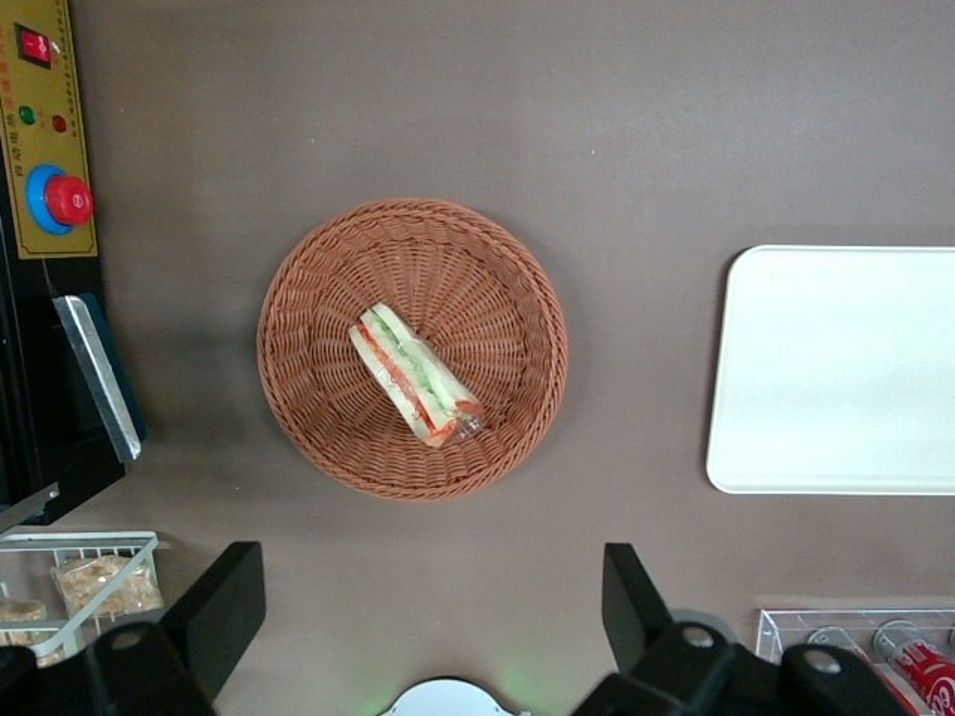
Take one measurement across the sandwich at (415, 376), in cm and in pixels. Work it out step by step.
Actual size ≈ 5.5 cm
Opposite edges: (391, 399), (437, 357)
Apparent size = √((437 − 391)² + (399 − 357)²) = 62 px
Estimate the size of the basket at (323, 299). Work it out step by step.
Actual size ≈ 29.2 cm
Opposite edges: (257, 349), (567, 349)
Apparent size = 567 − 257 = 310 px
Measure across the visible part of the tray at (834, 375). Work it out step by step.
Actual size ≈ 26.8 cm
Opposite edges: (830, 495), (832, 247)
Apparent size = √((832 − 830)² + (495 − 247)²) = 248 px
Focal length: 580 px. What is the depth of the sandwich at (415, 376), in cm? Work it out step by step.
Depth = focal length × actual size / apparent size = 580 × 5.5 / 62 = 51.5 cm
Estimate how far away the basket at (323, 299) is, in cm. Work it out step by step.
Depth = focal length × actual size / apparent size = 580 × 29.2 / 310 = 54.6 cm
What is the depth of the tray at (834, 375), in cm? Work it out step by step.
Depth = focal length × actual size / apparent size = 580 × 26.8 / 248 = 62.7 cm
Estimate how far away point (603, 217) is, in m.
0.56
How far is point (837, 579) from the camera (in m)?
0.66
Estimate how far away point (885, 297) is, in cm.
57.8
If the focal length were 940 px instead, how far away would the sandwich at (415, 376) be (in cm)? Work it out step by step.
Depth = focal length × actual size / apparent size = 940 × 5.5 / 62 = 83.4 cm
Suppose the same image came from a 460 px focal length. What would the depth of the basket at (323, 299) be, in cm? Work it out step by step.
Depth = focal length × actual size / apparent size = 460 × 29.2 / 310 = 43.3 cm
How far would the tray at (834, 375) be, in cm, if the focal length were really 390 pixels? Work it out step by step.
Depth = focal length × actual size / apparent size = 390 × 26.8 / 248 = 42.1 cm
